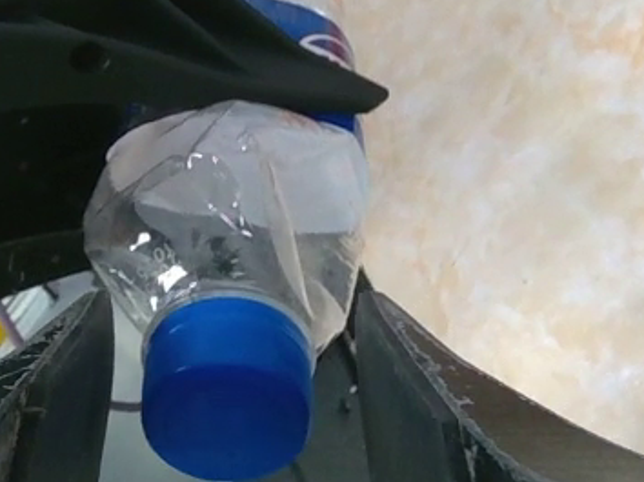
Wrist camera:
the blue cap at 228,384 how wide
1 inch

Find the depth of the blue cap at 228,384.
5 inches

